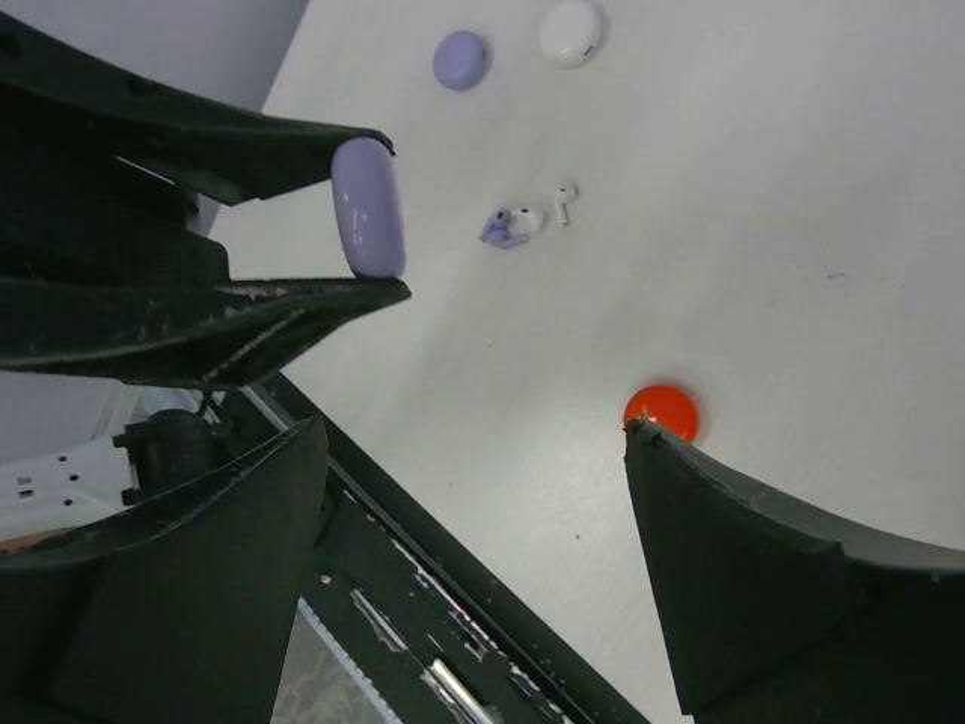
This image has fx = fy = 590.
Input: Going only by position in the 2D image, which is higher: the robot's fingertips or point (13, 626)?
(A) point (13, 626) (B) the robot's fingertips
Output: (B)
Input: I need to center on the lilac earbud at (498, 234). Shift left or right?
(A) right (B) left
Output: (A)
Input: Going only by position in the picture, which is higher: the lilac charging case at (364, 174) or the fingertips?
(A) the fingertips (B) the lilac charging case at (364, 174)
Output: (B)
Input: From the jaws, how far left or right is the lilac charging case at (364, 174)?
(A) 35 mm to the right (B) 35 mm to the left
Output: (B)
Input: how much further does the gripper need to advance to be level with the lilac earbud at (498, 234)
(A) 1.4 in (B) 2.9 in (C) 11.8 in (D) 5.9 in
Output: (C)
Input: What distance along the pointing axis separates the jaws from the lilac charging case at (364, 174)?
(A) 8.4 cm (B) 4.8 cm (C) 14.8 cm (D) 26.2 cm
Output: (A)
